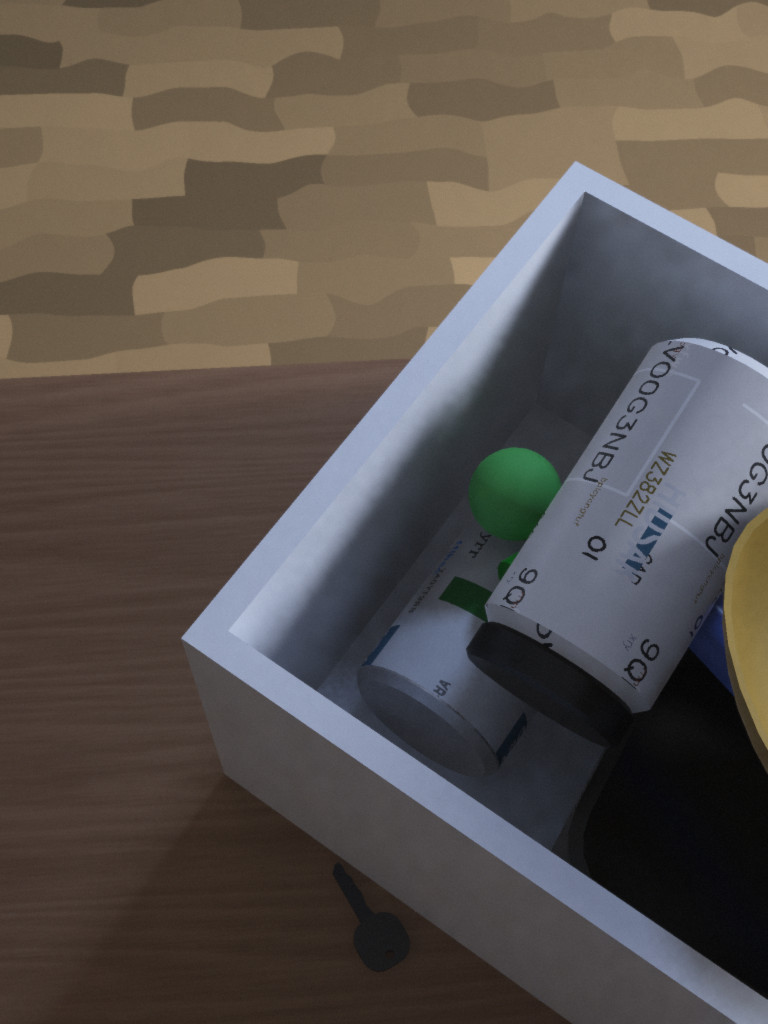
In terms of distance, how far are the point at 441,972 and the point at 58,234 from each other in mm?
1190

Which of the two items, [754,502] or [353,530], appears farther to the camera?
[353,530]

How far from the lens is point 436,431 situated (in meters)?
0.555

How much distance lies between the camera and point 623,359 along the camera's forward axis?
2.042 feet

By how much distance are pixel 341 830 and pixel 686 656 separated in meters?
0.186

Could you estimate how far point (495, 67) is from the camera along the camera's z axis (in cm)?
169.4

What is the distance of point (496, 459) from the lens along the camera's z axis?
0.561m

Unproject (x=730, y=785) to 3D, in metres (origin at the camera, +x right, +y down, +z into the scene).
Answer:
(0.157, 0.124, 0.606)

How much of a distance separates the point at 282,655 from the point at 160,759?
0.111m

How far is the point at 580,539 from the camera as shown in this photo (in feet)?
1.600

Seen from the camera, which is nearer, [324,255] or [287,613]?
[287,613]

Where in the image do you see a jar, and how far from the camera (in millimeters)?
(633,543), 482 millimeters

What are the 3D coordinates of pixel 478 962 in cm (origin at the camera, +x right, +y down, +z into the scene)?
(4.1, 19.4, 57.5)

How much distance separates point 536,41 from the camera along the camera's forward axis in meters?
1.716

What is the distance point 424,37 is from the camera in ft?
5.627

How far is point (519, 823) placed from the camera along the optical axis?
60.0 centimetres

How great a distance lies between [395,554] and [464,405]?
8.2cm

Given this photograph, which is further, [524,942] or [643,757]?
[643,757]
